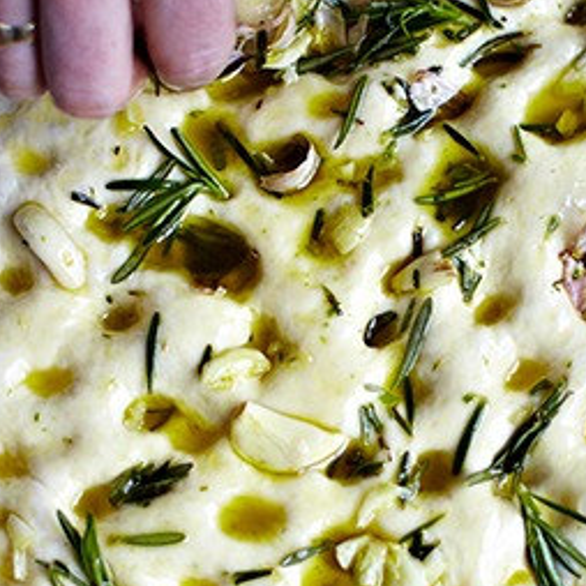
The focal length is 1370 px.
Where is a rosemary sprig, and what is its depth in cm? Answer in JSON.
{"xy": [164, 197], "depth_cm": 35.8}
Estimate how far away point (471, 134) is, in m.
0.36
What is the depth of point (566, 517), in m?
0.35
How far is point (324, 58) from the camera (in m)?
0.36
